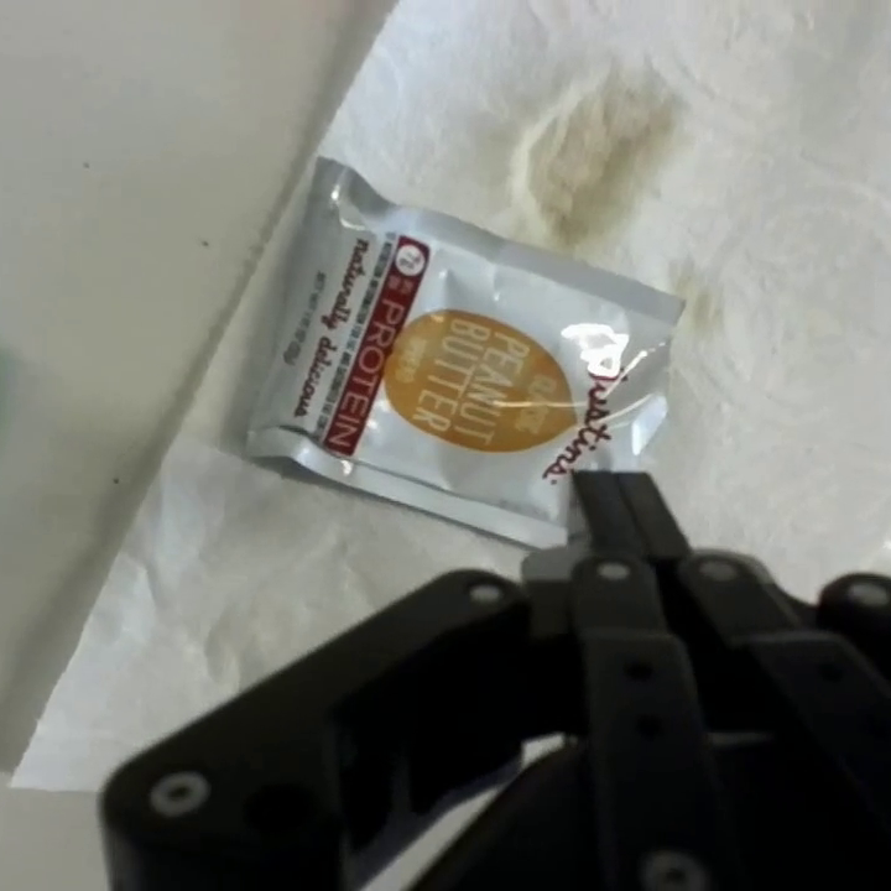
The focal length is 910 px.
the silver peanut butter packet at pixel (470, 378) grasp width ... 68 millimetres
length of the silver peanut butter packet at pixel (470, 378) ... 96 millimetres
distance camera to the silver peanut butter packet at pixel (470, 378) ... 215 millimetres
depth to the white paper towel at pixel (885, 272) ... 229 millimetres
